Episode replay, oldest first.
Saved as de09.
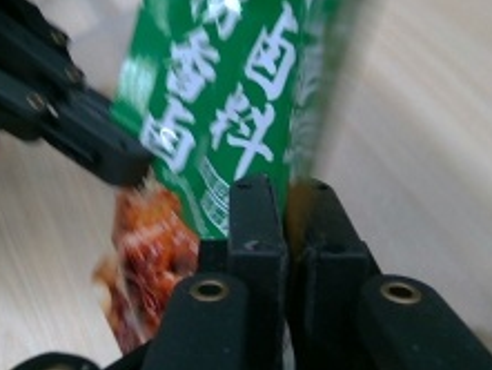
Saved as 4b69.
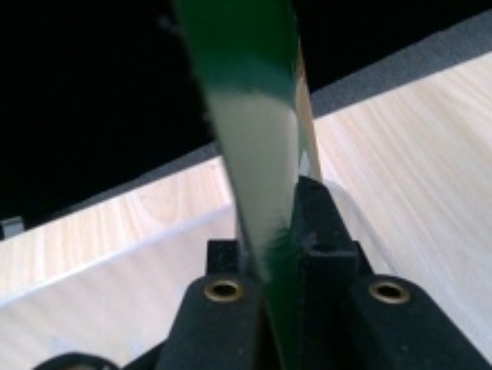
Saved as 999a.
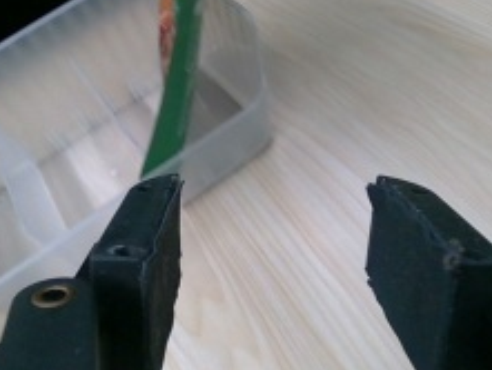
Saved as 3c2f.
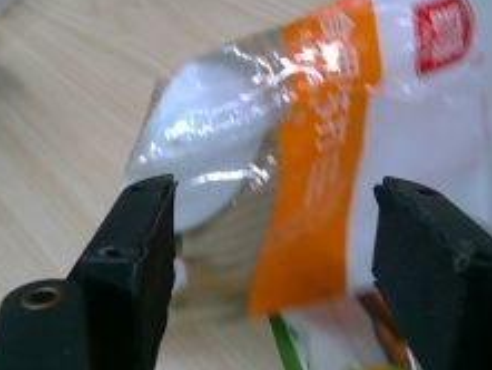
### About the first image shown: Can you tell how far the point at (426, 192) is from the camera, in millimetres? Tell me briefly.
265 mm, roughly.

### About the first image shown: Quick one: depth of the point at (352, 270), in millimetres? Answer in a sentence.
That's 74 mm.

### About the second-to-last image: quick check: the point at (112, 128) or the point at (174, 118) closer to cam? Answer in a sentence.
The nearer one is the point at (174, 118).

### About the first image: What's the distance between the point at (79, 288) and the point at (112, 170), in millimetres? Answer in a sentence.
It's about 101 mm.

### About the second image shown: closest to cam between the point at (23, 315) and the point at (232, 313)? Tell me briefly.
Going with the point at (232, 313).

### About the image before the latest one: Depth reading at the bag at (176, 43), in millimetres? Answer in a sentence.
It's 228 mm away.

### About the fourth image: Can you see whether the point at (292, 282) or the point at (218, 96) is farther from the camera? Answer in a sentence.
That would be the point at (218, 96).

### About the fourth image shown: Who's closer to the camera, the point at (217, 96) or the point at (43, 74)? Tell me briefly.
The point at (217, 96), I think.

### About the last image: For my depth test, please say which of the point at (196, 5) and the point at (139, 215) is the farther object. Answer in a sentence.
The point at (196, 5) is further.

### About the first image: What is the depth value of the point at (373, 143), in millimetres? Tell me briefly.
Looks like 285 mm.

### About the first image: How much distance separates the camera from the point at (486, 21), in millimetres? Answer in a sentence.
The camera is 326 mm from the point at (486, 21).

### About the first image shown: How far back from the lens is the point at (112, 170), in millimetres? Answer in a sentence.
It's 187 mm away.

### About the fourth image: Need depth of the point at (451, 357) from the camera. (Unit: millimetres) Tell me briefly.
About 74 mm.

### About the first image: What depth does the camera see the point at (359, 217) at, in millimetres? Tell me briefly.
Around 262 mm.

